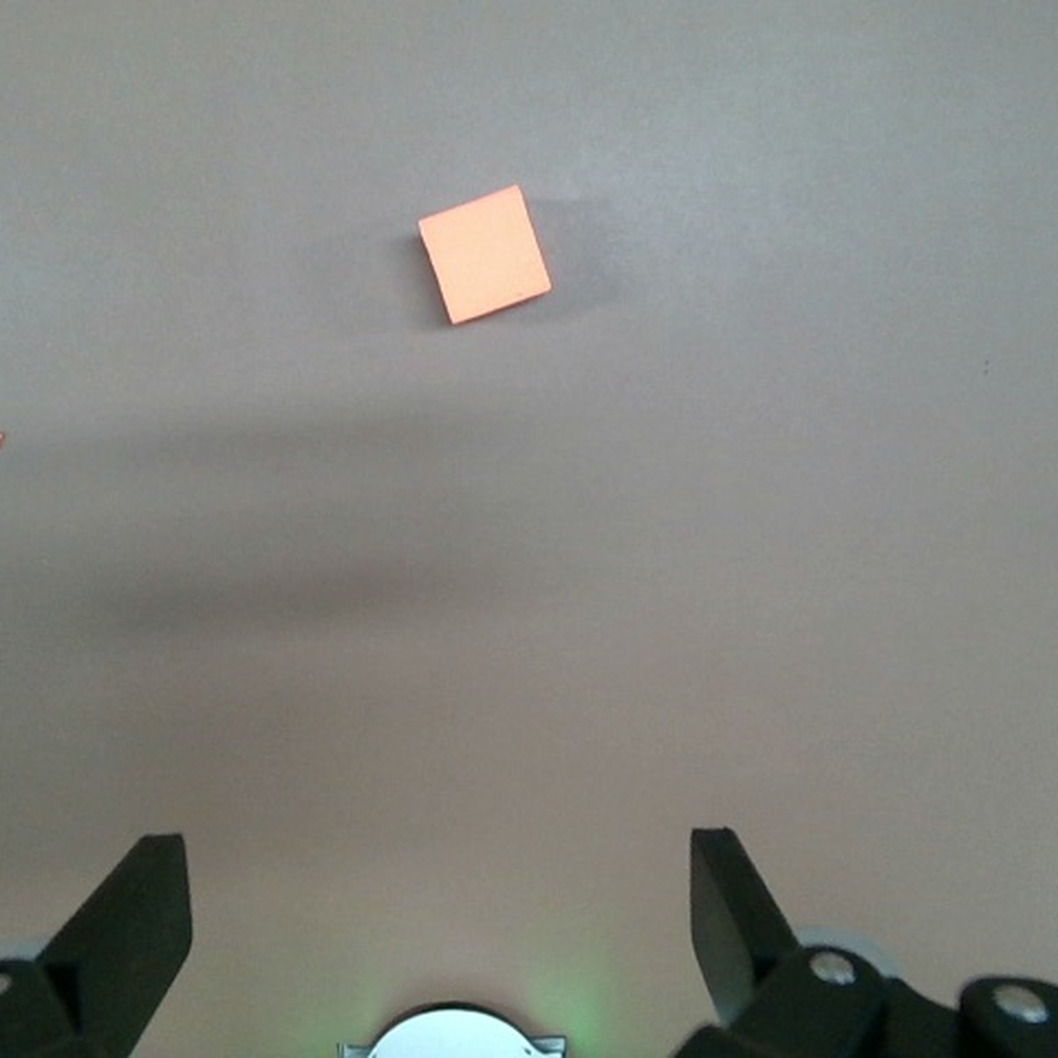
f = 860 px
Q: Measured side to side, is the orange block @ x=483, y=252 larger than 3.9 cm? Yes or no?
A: yes
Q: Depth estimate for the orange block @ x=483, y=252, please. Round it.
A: 47 cm, roughly.
